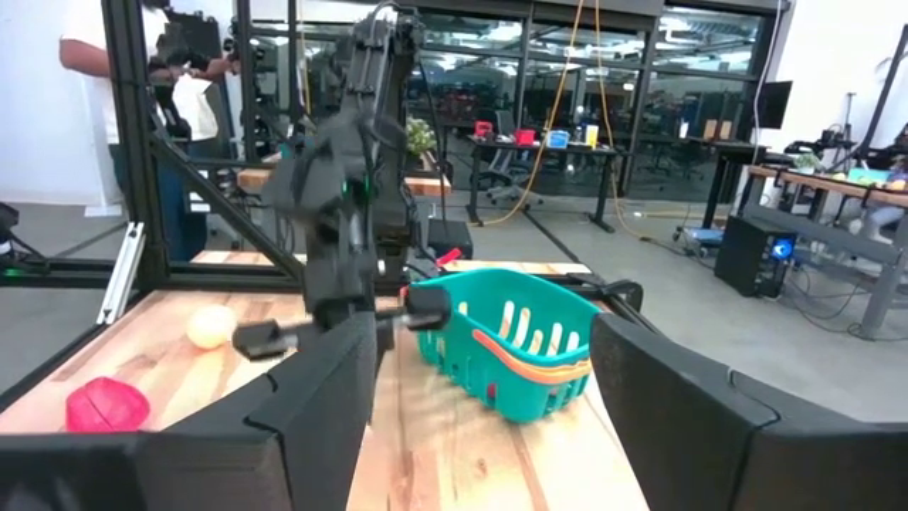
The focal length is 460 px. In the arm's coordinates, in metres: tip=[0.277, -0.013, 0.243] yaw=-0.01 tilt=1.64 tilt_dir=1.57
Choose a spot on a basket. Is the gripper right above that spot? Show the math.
Basket: pixel (508, 348)
Going straight down, the gripper lands: below the image
Offset right in the image ≈ 0.051 m
Offset up in the image ≈ 0.290 m
Image right, in the arm's axes = (cos(yaw), sin(yaw)) = (cos(-0.01), sin(-0.01)) = (1.000, -0.010)
Image up, in the arm's axes = (-sin(yaw), cos(yaw)) = (0.010, 1.000)
Move = offset right × image right + offset up × image up = 0.051 × (1.000, -0.010) + 0.290 × (0.010, 1.000) = (0.054, 0.289) m
New position = tip + move = (0.277, -0.013) + (0.054, 0.289) = (0.331, 0.276) m
Length of the move = √(0.054² + 0.289²) = 0.294 m
Lined up (within 0.02 m)? 0.294 ≥ 0.02, so no
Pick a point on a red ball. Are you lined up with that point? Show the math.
Red ball: pixel (108, 406)
Going straight down, the gripper lands: below the image
Offset right in the image ≈ -0.287 m
Offset up in the image ≈ 0.227 m
Image right, in the arm's axes = (cos(yaw), sin(yaw)) = (cos(-0.01), sin(-0.01)) = (1.000, -0.010)
Image up, in the arm's axes = (-sin(yaw), cos(yaw)) = (0.010, 1.000)
Move = offset right × image right + offset up × image up = -0.287 × (1.000, -0.010) + 0.227 × (0.010, 1.000) = (-0.285, 0.230) m
New position = tip + move = (0.277, -0.013) + (-0.285, 0.230) = (-0.008, 0.217) m
Length of the move = √((-0.285)² + 0.230²) = 0.366 m
Lined up (within 0.02 m)? 0.366 ≥ 0.02, so no
